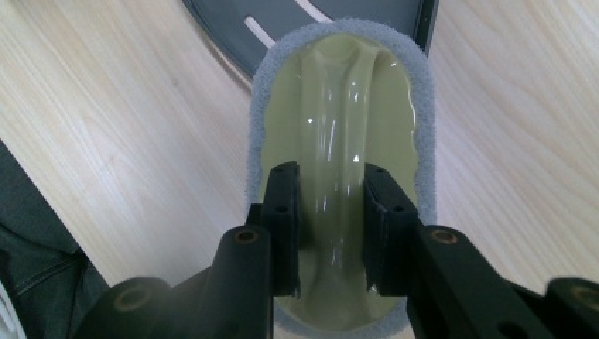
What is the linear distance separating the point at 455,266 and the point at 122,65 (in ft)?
0.909

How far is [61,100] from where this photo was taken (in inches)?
9.97

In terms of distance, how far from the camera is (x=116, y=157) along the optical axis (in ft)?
0.833

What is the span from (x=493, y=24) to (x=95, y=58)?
31.6 centimetres

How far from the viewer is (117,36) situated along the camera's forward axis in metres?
0.247

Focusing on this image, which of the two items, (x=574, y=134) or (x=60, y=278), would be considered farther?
(x=60, y=278)

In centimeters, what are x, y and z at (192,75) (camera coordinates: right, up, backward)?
(-8.5, 7.5, -24.6)

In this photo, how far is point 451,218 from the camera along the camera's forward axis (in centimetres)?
24.5

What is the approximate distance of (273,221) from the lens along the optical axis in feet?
0.249

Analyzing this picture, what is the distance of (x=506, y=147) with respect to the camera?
238mm

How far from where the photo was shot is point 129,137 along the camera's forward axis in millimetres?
252

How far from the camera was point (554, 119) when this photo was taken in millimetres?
235

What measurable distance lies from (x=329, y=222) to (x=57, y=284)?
0.420 metres

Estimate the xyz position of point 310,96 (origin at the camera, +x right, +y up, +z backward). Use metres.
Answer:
(0.003, 0.022, -0.094)

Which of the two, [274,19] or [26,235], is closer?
[274,19]

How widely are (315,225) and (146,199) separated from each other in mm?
210

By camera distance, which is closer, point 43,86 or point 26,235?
point 43,86
